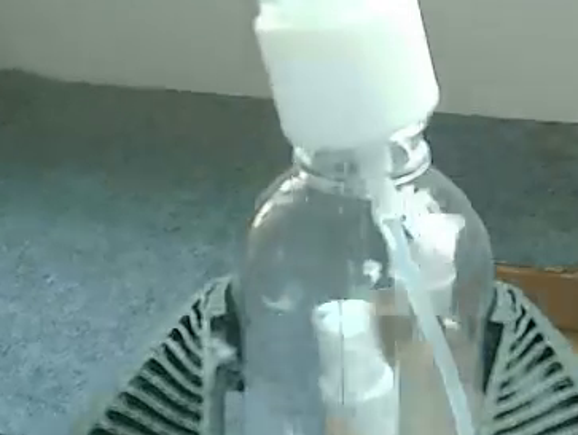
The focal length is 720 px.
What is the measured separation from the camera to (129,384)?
0.101 meters

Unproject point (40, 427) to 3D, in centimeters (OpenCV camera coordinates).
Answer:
(-12.7, 10.8, 40.4)

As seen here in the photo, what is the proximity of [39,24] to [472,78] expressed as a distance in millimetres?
408

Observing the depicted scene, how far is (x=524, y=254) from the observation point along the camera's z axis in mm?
395

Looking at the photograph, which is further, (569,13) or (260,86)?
(260,86)

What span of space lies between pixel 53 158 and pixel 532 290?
0.411 metres

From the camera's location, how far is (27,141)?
63.6cm

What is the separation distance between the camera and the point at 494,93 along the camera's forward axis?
1.587ft

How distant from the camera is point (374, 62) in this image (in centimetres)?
8.9

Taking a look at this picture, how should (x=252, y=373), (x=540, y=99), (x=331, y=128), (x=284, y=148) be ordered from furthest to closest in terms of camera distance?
1. (x=284, y=148)
2. (x=540, y=99)
3. (x=252, y=373)
4. (x=331, y=128)

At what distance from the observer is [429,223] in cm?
10.3

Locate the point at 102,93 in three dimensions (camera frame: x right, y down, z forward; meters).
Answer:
(-0.166, -0.113, 0.670)

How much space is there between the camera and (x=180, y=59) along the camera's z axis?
0.617 meters

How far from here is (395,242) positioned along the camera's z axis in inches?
4.01

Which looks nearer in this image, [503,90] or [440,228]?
[440,228]

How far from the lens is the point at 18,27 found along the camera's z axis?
27.38 inches

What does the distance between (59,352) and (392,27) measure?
39.3 centimetres

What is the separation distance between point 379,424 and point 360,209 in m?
0.034

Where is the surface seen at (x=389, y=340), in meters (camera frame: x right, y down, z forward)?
(0.015, 0.018, 0.106)

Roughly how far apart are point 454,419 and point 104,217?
44.4cm

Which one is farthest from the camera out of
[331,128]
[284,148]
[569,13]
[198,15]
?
[198,15]

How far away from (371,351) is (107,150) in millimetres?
516

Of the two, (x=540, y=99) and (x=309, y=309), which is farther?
(x=540, y=99)
